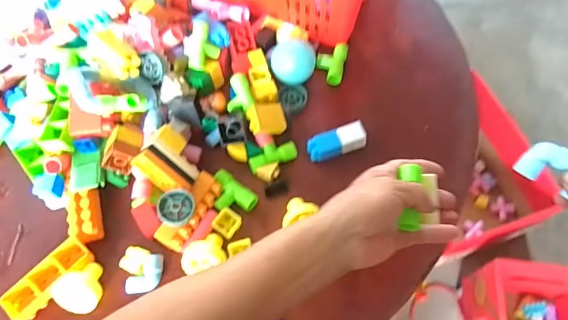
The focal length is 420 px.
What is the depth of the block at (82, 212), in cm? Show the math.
Edges: (85, 190), (85, 243)
True size ≈ 5.9 cm
Size in the image = 243 - 190 = 53 px
Depth = focal length · true size / size in the image = 420 · 5.9 / 53 = 46.8 cm
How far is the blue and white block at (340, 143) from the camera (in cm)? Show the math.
Edges: (307, 152), (366, 132)
True size ≈ 7.5 cm
Size in the image = √((366 - 307)² + (152 - 132)²) = 62 px
Depth = focal length · true size / size in the image = 420 · 7.5 / 62 = 50.8 cm
